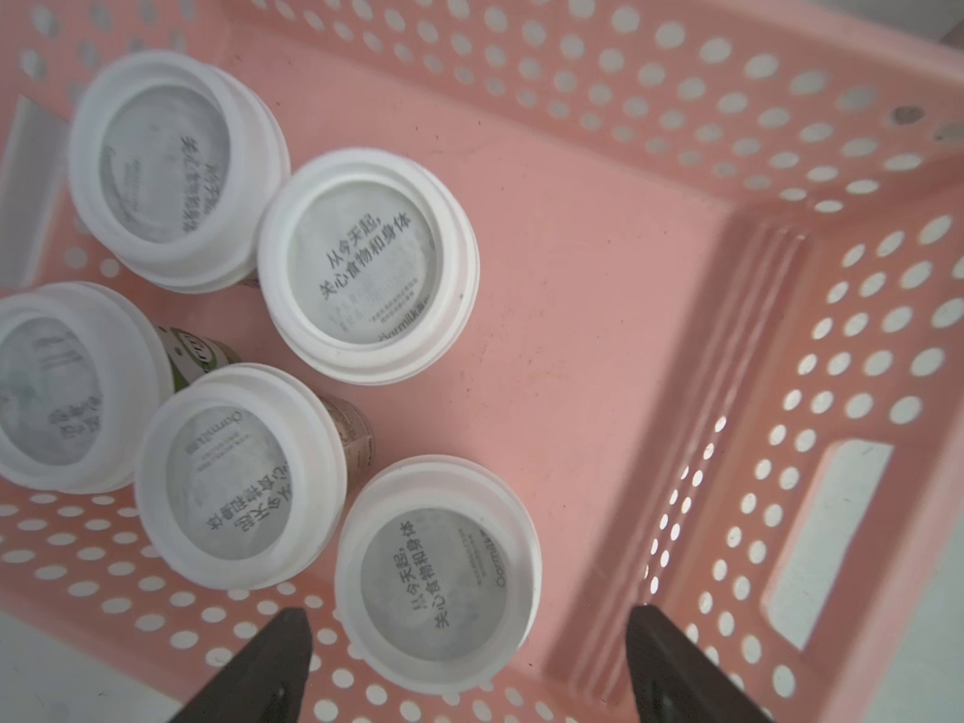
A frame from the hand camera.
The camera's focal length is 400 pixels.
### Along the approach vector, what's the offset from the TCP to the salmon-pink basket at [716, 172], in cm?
The salmon-pink basket at [716, 172]: 13 cm.

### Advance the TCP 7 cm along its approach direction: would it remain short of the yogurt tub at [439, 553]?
No.

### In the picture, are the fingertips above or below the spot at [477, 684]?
The fingertips appear above the spot at [477, 684] in the picture.

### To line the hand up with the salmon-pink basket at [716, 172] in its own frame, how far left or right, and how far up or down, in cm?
Shift 12 cm right and 9 cm up.

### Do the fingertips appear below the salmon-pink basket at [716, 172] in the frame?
Yes.

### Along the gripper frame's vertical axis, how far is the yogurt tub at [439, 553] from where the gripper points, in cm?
Move 2 cm down.

